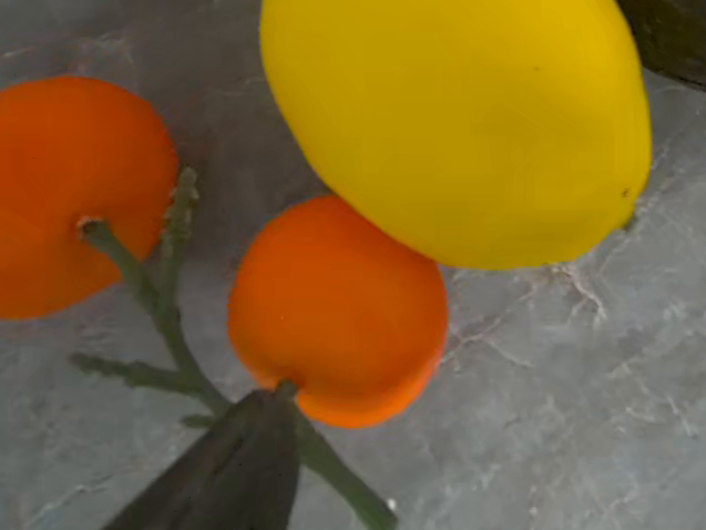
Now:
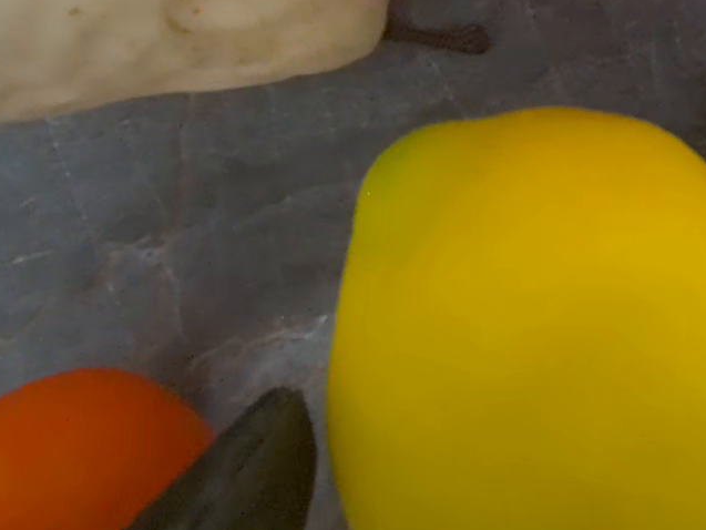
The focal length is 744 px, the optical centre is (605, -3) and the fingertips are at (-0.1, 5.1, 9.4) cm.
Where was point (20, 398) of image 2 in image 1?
[33, 85]
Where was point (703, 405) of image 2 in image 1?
out of view
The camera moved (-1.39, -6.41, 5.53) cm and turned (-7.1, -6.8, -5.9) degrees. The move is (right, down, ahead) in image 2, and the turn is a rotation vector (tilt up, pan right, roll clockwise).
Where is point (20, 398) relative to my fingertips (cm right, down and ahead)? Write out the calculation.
Match in image 1: (33, 85)
Lens distortion: small
Corrected for the turn = (33, 85) rotated by (7.1, 6.8, 5.9) degrees = (162, -61)
Shift in y = -61 − 398 = -459 px
Pixels from centre = -61 − (-3) = -58 px
Depth = (focal length × move down − pixels from centre × move ahead) ÷ shift = (744 × (-6.41) − (-58) × 5.53) ÷ (-459) = (-4769.04 − (-320.74)) ÷ (-459) = -4448.3 ÷ (-459) = 9.7 cm
Right of the camera ≈ -7.6 cm
Down from the camera ≈ 4.9 cm
From the fingertips = (right, down, depth) − fingertips = (-7.6, 4.9, 9.7) − (-0.1, 5.1, 9.4) = (-7.5, -0.2, 0.3) cm
Between the fingers? no
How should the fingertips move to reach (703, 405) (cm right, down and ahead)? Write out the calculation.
Match in image 1: out of view, so can't triangulate
Depth ≈ 8.2 cm
Right of the camera ≈ 1.1 cm
Down from the camera ≈ 4.2 cm
From the fingertips = (right, down, depth) − fingertips = (1.1, 4.2, 8.2) − (-0.1, 5.1, 9.4) = (1.2, -0.9, -1.2) cm
Between the fingers? maybe
